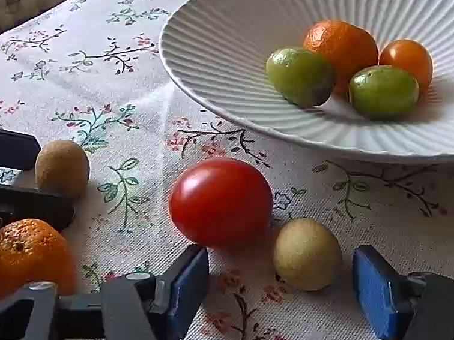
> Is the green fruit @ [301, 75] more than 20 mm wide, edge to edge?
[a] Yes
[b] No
a
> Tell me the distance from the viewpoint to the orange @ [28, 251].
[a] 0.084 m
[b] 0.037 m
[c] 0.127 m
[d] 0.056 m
c
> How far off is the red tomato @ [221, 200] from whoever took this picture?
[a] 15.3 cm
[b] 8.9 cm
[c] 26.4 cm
a
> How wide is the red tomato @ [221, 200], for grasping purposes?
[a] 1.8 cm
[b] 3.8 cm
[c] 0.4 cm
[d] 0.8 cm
b
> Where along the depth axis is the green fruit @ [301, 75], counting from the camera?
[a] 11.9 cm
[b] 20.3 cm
b
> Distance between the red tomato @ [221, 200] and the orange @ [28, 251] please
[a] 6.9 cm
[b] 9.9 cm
a
